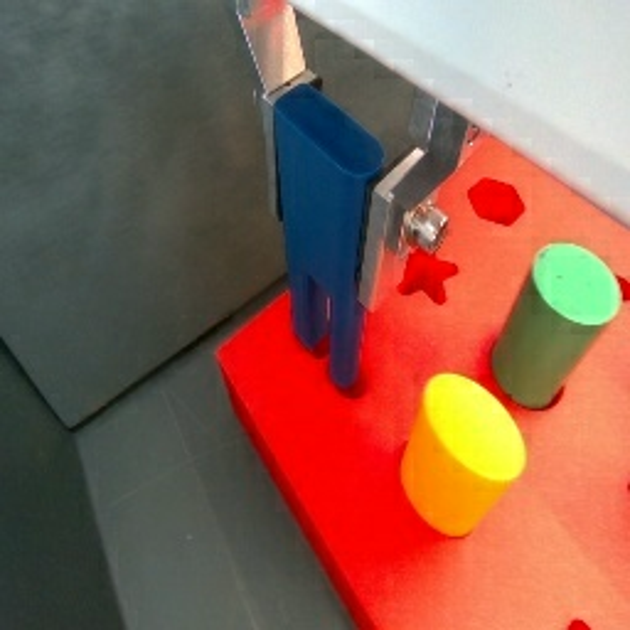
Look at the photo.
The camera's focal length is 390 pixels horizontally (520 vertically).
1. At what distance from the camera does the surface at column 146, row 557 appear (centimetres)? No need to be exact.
20 cm
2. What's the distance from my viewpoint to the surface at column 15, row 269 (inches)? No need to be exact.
8 in
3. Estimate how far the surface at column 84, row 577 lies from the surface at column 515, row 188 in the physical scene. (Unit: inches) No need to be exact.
12 in
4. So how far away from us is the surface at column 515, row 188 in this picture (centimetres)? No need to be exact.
25 cm
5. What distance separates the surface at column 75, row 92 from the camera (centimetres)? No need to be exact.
22 cm
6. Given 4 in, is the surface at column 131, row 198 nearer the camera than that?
no
